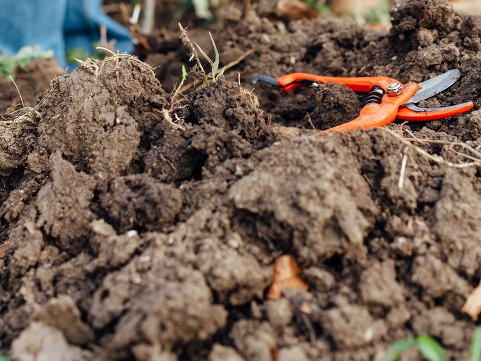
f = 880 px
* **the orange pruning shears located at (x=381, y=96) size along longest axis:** 20 cm
